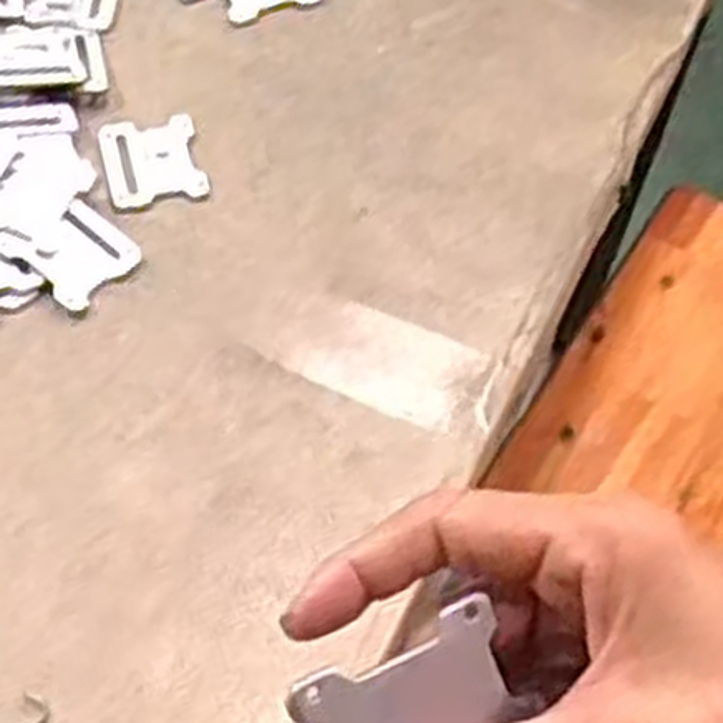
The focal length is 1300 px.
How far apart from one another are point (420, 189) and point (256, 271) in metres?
0.09

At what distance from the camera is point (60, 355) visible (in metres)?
0.54

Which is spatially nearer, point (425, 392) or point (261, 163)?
point (425, 392)

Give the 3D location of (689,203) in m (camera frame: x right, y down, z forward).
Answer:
(0.210, -0.101, 0.838)

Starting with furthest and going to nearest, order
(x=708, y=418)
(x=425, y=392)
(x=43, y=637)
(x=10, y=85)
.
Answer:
1. (x=708, y=418)
2. (x=10, y=85)
3. (x=425, y=392)
4. (x=43, y=637)

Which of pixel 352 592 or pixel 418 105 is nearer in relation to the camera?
pixel 352 592

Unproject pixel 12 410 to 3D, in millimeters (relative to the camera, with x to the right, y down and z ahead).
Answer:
(-141, 20, 520)

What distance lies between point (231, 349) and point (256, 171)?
10.0 centimetres

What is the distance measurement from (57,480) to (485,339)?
186 mm

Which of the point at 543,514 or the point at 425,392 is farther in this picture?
the point at 425,392

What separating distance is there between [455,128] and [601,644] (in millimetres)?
390

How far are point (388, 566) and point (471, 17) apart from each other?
1.481ft

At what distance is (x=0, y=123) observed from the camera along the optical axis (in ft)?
1.94

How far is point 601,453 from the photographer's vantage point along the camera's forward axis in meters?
0.73

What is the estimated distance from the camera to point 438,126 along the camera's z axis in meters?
0.62

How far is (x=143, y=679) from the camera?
1.524 feet

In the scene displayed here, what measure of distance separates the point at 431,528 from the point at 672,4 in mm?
483

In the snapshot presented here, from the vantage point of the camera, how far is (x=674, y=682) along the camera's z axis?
10.41 inches

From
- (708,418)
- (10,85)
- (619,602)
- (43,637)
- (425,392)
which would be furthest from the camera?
(708,418)

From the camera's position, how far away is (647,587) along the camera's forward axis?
0.27 m

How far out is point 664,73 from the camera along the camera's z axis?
660 mm

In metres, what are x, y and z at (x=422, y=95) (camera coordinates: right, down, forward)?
(0.029, -0.130, 0.637)

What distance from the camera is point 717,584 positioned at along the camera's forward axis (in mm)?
271
